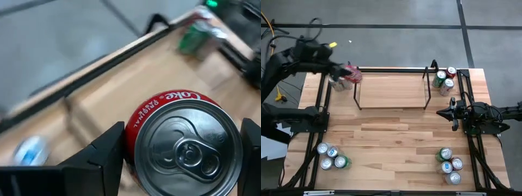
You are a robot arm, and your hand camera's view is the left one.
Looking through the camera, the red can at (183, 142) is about 8.1 cm away.
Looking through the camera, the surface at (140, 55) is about 60.7 cm away.
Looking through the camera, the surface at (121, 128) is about 9.1 cm away.
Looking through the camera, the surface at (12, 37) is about 148.5 cm away.
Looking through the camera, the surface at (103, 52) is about 164.0 cm away.
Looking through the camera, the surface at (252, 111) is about 62.3 cm away.
